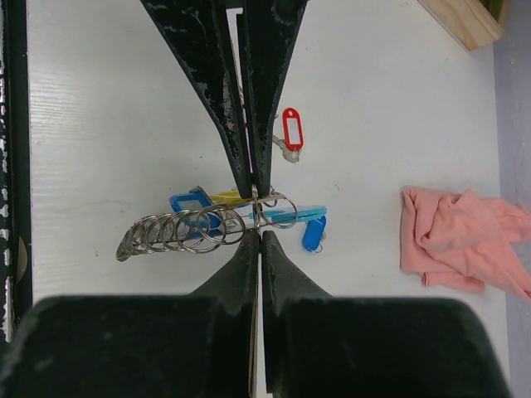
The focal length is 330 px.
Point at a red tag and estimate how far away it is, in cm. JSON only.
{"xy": [290, 115], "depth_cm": 36.0}
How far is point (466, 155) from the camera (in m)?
0.531
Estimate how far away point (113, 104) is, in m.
0.273
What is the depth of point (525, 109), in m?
0.563
